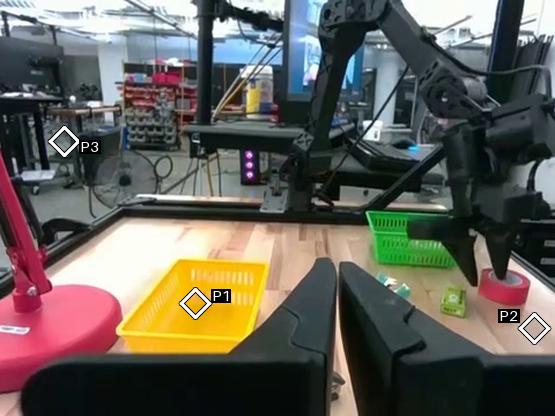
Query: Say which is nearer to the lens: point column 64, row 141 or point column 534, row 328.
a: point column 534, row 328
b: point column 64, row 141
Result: a
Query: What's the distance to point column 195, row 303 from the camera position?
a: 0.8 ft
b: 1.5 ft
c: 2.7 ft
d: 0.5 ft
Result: b
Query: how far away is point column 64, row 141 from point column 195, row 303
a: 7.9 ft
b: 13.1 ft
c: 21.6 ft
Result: b
